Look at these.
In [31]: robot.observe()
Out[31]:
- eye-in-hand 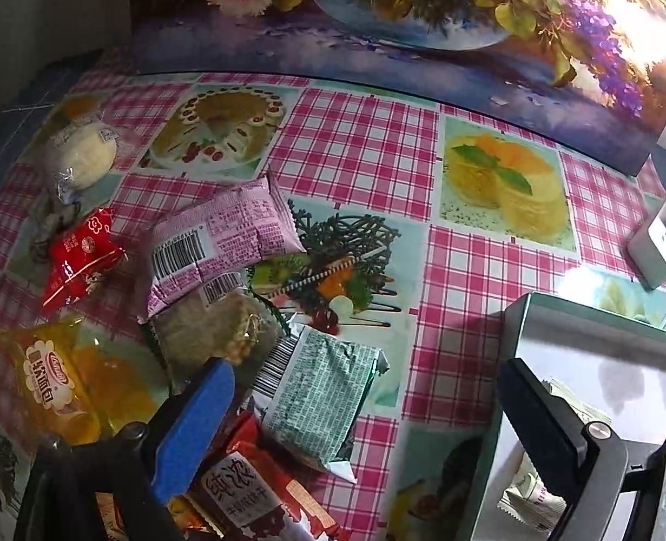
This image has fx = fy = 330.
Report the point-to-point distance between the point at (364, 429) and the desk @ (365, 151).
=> 7.4 inches
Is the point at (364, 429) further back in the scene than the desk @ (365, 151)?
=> No
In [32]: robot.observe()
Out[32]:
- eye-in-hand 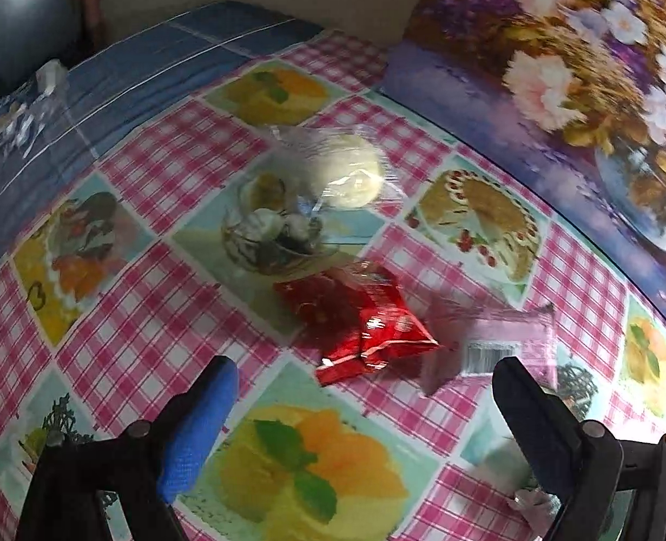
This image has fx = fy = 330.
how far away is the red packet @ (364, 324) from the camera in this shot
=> 6.2 inches
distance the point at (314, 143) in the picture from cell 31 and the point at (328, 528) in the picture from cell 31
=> 9.7 inches
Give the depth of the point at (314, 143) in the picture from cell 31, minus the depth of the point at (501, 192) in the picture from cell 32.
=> -1.6 inches
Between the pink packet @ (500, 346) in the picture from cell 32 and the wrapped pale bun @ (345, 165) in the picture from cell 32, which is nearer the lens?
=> The pink packet
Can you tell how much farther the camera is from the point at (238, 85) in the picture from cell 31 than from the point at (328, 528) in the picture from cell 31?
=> 6.2 inches
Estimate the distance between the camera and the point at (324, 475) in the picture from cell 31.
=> 5.8 inches
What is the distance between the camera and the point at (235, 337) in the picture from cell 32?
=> 7.7 inches
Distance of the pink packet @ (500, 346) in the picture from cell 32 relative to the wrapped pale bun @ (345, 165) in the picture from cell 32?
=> 6.0 inches
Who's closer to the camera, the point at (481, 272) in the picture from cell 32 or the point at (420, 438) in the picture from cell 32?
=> The point at (420, 438) in the picture from cell 32
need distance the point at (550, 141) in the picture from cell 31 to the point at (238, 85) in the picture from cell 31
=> 12.1 inches
